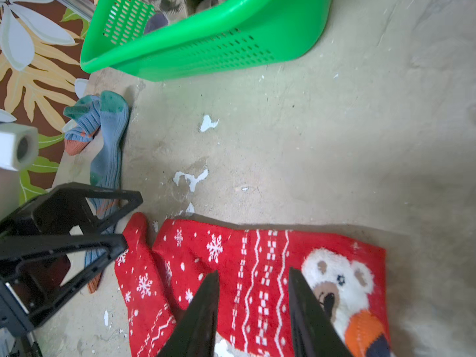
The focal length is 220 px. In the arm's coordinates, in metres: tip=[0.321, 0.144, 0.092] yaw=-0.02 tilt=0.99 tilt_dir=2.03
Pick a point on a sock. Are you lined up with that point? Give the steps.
Sock: pixel (251, 257)
Where the gripper would land if it went straight down: (311, 274)
Error right in the image ≈ -0.049 m
Error up in the image ≈ 0.009 m
Image right, in the arm's axes = (cos(yaw), sin(yaw)) = (cos(-0.02), sin(-0.02)) = (1.000, -0.020)
Image up, in the arm's axes = (-sin(yaw), cos(yaw)) = (0.020, 1.000)
Move = error right × image right + error up × image up = -0.049 × (1.000, -0.020) + 0.009 × (0.020, 1.000) = (-0.049, 0.010) m
Goal = tip + move = (0.321, 0.144) + (-0.049, 0.010) = (0.272, 0.154) m
Distance to move = √((-0.049)² + 0.010²) = 0.050 m
Lined up (within 0.02 m)? 0.050 ≥ 0.02, so no
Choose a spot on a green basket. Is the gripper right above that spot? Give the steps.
Green basket: pixel (266, 25)
Where the gripper would land if it went straight down: (311, 274)
Error right in the image ≈ 0.001 m
Error up in the image ≈ 0.158 m
Image right, in the arm's axes = (cos(yaw), sin(yaw)) = (cos(-0.02), sin(-0.02)) = (1.000, -0.020)
Image up, in the arm's axes = (-sin(yaw), cos(yaw)) = (0.020, 1.000)
Move = error right × image right + error up × image up = 0.001 × (1.000, -0.020) + 0.158 × (0.020, 1.000) = (0.004, 0.158) m
Goal = tip + move = (0.321, 0.144) + (0.004, 0.158) = (0.325, 0.302) m
Distance to move = √(0.004² + 0.158²) = 0.158 m
Lined up (within 0.02 m)? 0.158 ≥ 0.02, so no
